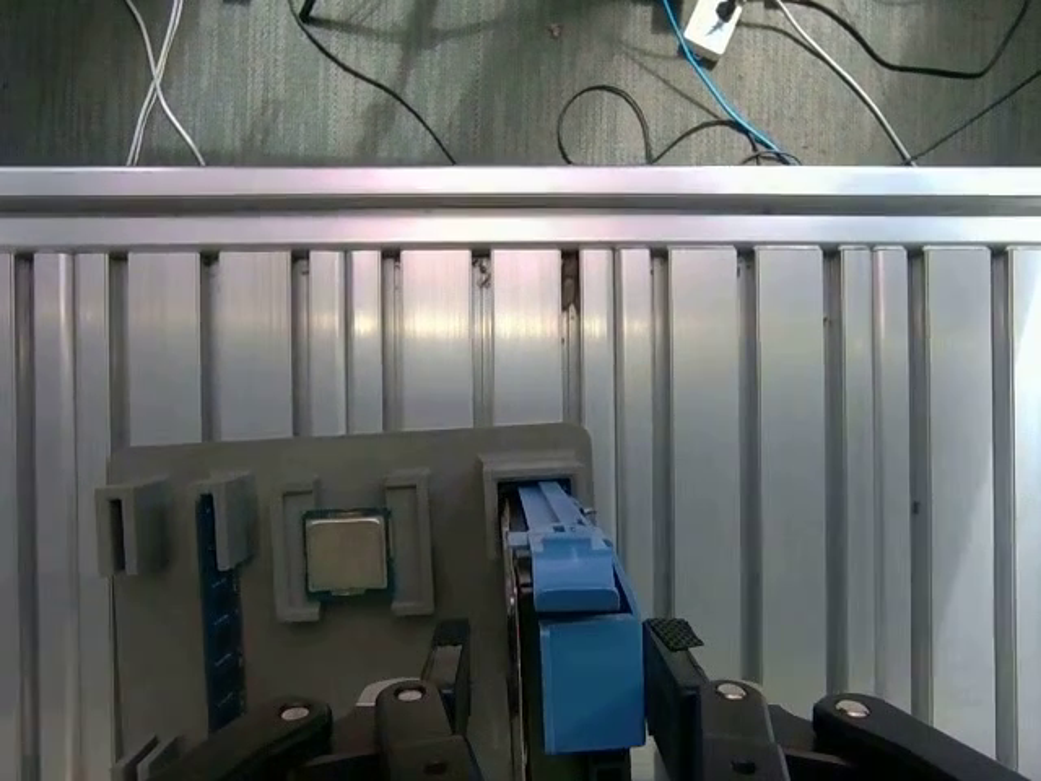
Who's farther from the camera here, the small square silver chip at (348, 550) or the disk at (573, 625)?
the small square silver chip
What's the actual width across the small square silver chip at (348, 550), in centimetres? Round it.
about 3 cm
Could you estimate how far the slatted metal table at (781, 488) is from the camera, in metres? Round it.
about 0.29 m
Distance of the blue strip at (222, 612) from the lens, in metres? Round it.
about 0.26 m
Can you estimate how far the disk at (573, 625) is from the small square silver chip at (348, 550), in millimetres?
about 158 mm
